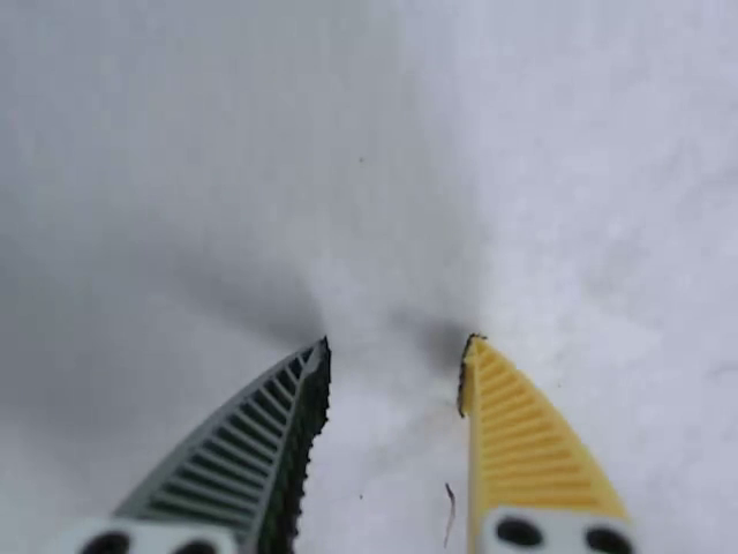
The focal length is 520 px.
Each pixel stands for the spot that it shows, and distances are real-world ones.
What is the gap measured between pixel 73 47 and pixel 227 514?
0.10 metres

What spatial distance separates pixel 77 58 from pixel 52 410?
0.09 m

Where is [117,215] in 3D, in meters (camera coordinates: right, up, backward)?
(-0.057, 0.014, -0.122)

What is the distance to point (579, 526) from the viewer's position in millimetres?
74

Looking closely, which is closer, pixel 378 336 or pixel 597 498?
pixel 597 498

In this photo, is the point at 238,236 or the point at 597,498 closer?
the point at 597,498

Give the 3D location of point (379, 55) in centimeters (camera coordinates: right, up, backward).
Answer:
(0.4, 4.4, -10.6)

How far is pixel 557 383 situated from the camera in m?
0.14

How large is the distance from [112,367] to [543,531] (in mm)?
112

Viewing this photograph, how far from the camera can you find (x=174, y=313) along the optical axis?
0.431 ft

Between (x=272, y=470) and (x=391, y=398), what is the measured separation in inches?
2.12

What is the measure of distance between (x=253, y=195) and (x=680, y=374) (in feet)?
0.38

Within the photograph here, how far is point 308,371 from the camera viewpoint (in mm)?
112

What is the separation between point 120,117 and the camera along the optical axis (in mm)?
113

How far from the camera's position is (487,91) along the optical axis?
0.11 metres

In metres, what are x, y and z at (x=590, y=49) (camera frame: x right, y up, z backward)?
(0.046, 0.045, -0.104)

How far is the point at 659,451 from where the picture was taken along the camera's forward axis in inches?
5.63

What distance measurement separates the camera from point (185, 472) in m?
0.09

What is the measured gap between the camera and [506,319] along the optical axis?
0.422ft

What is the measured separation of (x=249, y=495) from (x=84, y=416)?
0.08 meters

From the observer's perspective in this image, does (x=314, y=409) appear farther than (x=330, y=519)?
No
